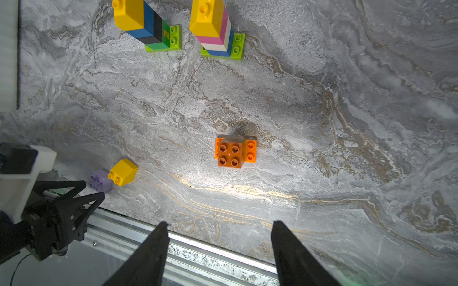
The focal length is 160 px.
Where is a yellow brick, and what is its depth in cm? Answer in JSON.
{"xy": [207, 11], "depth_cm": 14.9}
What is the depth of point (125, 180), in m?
0.292
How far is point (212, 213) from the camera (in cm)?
27.6
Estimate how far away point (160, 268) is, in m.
0.084
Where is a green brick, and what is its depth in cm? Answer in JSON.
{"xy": [239, 37], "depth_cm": 22.8}
